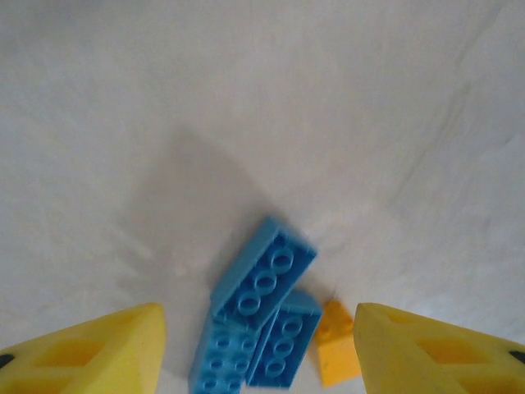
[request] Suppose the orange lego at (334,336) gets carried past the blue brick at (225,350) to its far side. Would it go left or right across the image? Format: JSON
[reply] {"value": "left"}
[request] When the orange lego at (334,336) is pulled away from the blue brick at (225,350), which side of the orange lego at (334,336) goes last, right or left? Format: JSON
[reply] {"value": "left"}
